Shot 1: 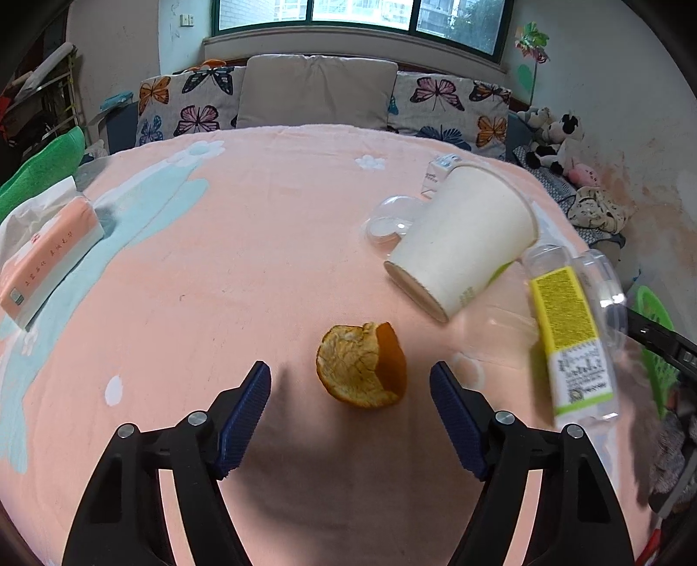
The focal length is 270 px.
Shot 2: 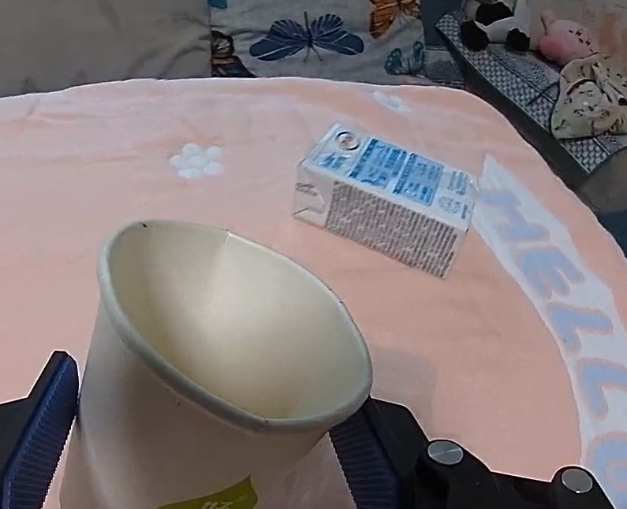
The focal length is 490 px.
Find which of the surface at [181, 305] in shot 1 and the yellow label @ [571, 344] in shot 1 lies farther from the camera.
The surface at [181, 305] in shot 1 is more distant.
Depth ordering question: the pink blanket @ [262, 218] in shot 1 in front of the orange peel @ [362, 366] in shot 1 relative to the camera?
No
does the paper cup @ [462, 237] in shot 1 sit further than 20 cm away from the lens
No
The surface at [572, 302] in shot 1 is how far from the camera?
Close to 12.6 cm.
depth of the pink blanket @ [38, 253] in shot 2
25.1 cm.
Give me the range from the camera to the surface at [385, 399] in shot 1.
The camera is 12.3 cm from the surface at [385, 399] in shot 1.
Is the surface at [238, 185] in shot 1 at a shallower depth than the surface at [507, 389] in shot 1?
No
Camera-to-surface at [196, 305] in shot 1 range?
Maybe 16.2 cm.
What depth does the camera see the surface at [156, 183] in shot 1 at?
I'd say 25.8 cm.
